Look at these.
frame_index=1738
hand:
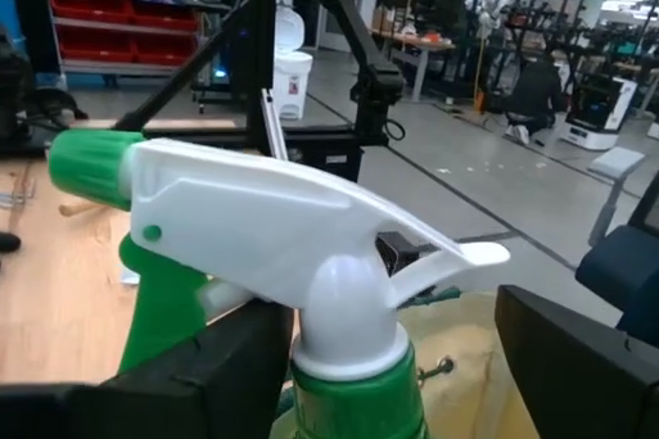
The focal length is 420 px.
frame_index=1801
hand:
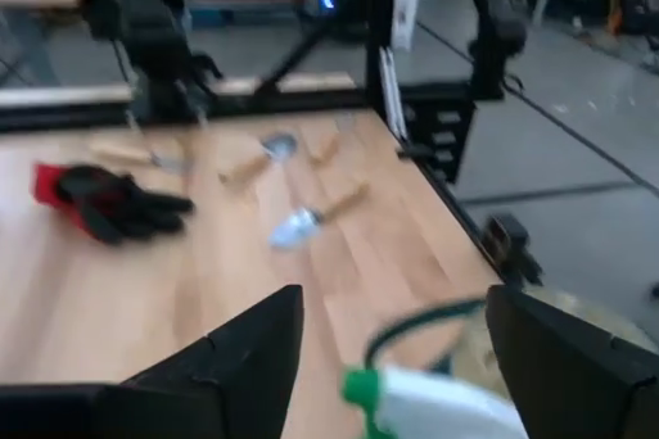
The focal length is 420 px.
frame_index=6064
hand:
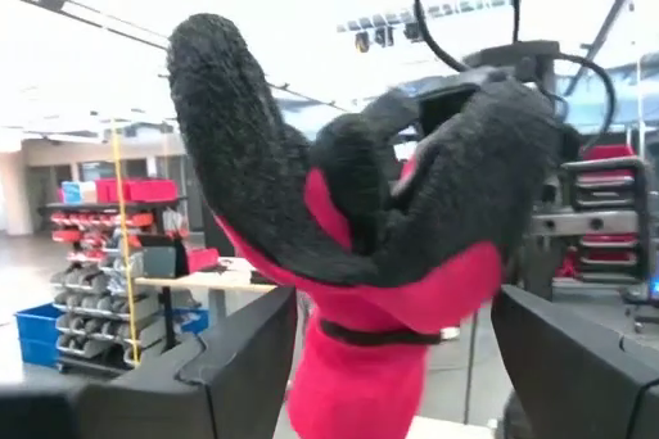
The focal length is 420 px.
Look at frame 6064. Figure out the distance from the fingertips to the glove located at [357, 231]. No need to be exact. 4 cm
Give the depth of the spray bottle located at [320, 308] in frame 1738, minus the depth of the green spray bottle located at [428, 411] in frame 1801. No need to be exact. -6 cm
